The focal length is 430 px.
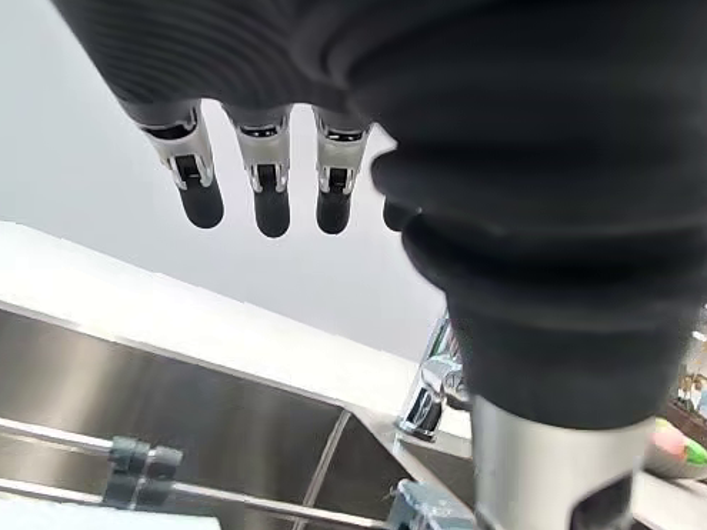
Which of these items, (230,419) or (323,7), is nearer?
(323,7)

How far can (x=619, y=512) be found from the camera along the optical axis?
0.071m

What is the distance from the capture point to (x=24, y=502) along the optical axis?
16.1cm

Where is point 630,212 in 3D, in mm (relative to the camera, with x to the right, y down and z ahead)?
(28, -5, 45)

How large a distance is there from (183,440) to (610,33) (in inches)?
16.93

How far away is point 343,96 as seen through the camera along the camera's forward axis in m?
0.069

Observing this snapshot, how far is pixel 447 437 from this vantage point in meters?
0.463

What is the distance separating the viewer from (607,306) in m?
0.049

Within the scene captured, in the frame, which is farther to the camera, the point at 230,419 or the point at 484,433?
the point at 230,419

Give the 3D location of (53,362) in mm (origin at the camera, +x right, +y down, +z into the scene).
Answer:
(-247, 80, 352)

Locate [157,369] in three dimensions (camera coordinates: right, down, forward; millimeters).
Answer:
(-174, 93, 382)

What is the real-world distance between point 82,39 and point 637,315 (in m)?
0.081

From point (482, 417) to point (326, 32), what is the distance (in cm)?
6.0

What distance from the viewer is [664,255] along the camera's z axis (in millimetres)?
49

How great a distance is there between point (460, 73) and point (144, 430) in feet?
1.362

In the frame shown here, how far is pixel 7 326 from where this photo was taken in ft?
1.118

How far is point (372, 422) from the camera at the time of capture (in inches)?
17.41

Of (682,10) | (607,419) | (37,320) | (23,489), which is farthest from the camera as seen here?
(37,320)

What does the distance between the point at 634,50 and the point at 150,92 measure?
0.067m

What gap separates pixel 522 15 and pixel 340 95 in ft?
0.113

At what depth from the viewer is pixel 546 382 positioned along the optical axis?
5.8 centimetres

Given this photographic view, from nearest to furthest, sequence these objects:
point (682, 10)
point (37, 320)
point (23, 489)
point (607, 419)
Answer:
point (682, 10) < point (607, 419) < point (23, 489) < point (37, 320)

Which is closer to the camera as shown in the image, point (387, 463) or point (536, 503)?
point (536, 503)
